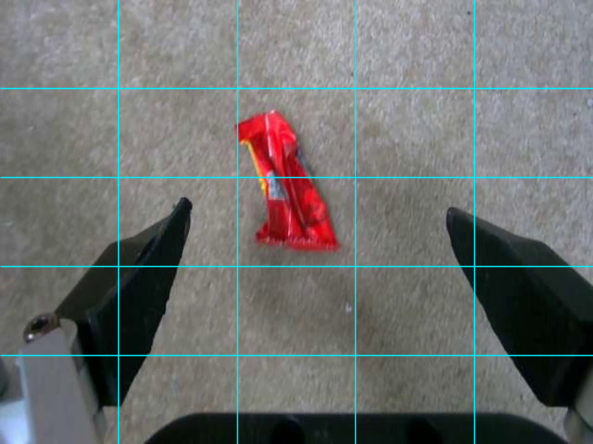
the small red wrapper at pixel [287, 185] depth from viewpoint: 18.4 cm
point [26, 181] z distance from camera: 18.7 cm
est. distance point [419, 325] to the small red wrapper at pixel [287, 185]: 10.9 cm
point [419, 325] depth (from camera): 19.5 cm
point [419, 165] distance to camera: 20.4 cm
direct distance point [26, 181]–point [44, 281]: 4.9 cm
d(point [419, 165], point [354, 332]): 9.5 cm
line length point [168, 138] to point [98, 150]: 4.4 cm
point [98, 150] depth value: 19.2 cm
